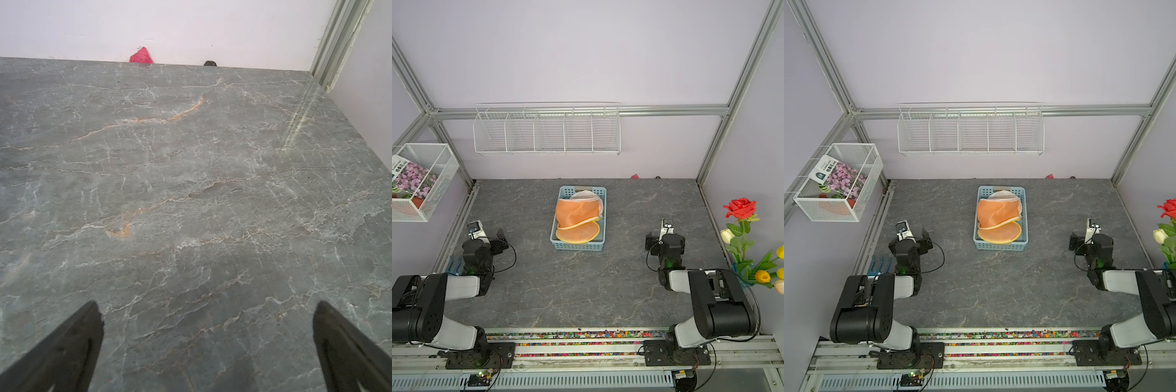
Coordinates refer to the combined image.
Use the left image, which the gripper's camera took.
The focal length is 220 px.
fingertip centering move for the pink scrap seen at (x=141, y=55) - Left by 108 mm, then up by 111 mm.
remaining end effector advance to the pink scrap seen at (x=141, y=55) - 354 mm.
